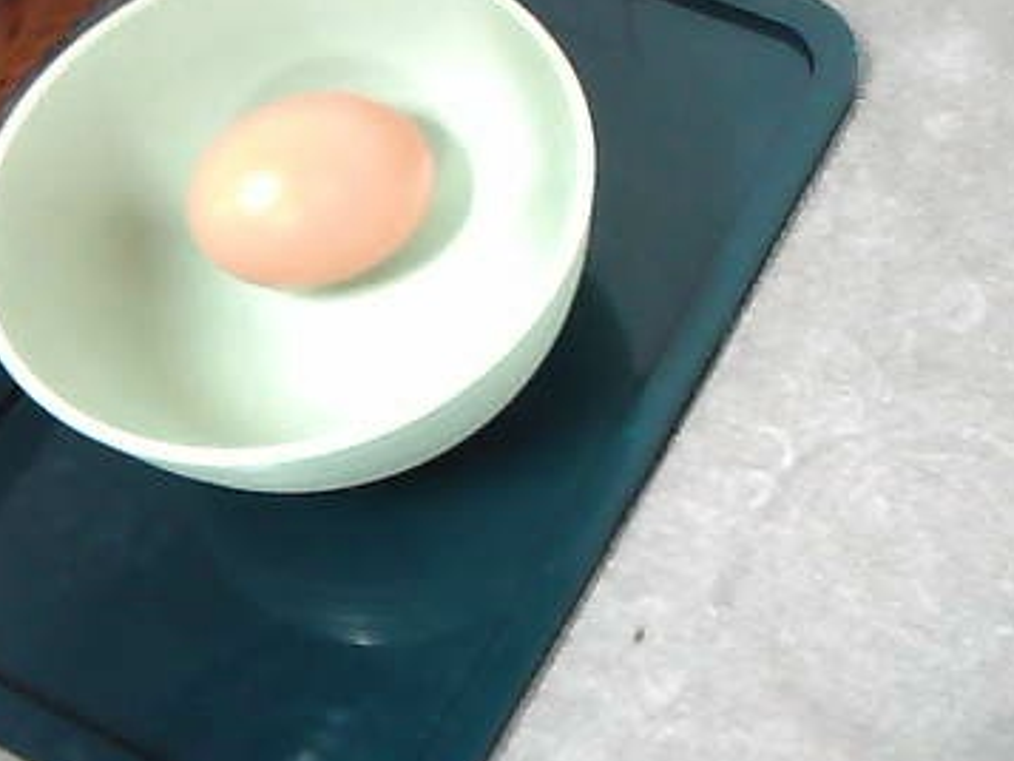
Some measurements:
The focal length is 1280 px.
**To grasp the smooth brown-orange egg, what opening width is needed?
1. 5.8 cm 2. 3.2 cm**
1.

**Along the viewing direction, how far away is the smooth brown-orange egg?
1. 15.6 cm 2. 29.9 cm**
2.

